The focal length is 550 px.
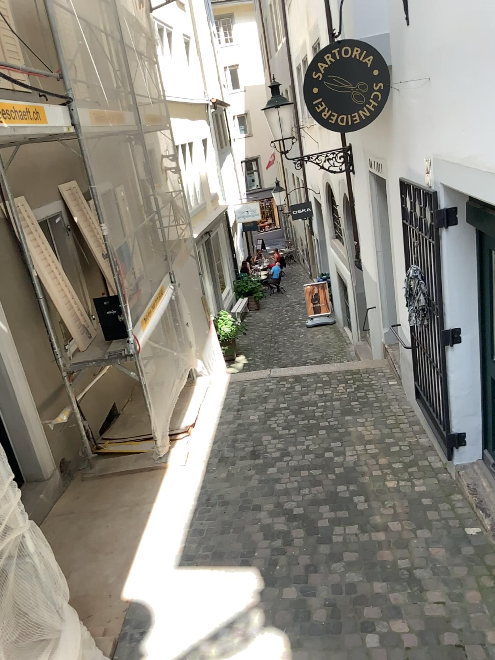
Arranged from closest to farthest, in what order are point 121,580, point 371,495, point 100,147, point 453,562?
point 453,562
point 121,580
point 371,495
point 100,147

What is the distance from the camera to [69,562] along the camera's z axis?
13.1 ft

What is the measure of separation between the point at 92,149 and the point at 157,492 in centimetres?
302

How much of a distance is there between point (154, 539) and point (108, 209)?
2.76m

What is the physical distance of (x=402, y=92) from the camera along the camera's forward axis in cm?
391

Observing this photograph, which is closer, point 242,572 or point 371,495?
point 242,572

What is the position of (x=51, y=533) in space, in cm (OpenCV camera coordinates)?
(-158, 165, 439)

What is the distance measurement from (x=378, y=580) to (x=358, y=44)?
3.50m

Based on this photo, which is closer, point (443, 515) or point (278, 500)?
point (443, 515)

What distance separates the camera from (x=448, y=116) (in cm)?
298

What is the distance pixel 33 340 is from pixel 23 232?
96 centimetres

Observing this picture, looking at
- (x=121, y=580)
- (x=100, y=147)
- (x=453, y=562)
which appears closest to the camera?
(x=453, y=562)

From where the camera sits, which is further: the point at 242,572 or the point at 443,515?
the point at 443,515

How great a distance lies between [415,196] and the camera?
420 centimetres

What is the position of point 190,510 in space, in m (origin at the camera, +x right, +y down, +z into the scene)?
(-0.47, 1.47, 4.43)

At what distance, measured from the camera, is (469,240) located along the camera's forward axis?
360 centimetres

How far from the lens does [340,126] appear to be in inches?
153

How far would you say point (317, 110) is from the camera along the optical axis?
3953mm

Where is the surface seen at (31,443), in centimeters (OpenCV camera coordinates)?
(-193, 102, 487)

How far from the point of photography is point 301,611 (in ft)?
10.3

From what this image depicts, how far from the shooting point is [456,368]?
3.99 metres

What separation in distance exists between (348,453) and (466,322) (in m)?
1.77

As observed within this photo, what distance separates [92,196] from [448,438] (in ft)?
11.5
